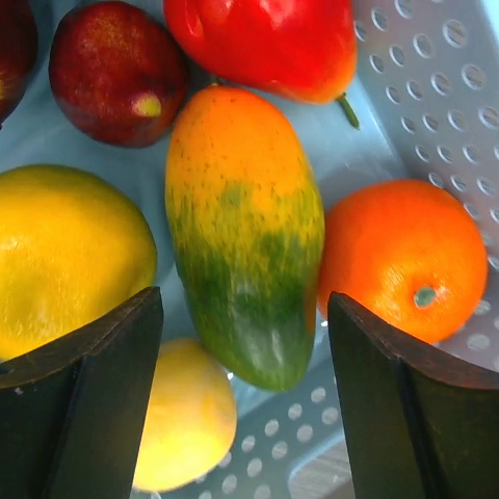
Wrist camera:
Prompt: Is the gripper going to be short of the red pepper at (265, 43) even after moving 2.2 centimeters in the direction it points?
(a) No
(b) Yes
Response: (b) Yes

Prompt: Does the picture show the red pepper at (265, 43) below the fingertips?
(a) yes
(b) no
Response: (b) no

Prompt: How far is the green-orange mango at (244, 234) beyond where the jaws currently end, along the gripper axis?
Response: 0.007 meters

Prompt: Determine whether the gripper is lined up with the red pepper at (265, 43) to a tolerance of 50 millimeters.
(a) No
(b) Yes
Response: (a) No

